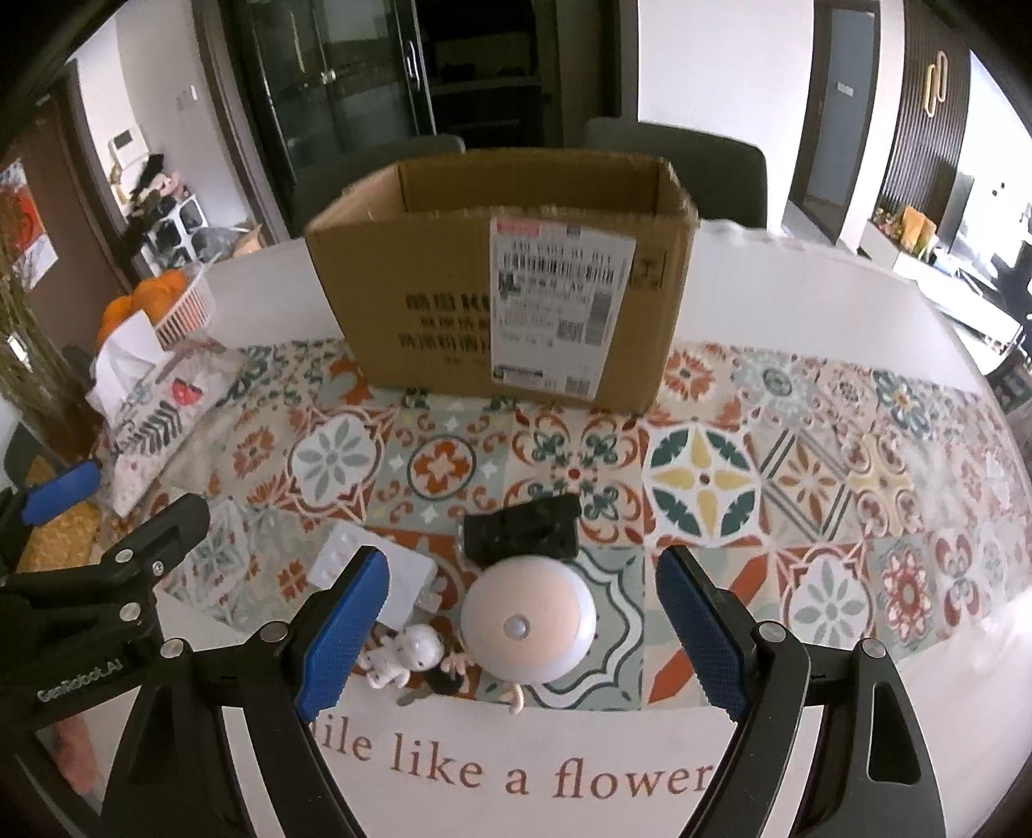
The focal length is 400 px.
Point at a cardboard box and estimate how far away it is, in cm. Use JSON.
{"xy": [507, 272], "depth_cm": 20.5}
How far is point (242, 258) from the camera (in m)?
0.571
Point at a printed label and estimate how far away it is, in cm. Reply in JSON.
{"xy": [556, 278], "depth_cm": 20.2}
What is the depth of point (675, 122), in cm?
90.3
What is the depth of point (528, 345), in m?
0.248
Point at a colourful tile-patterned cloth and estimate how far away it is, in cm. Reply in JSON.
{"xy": [854, 501], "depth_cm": 22.8}
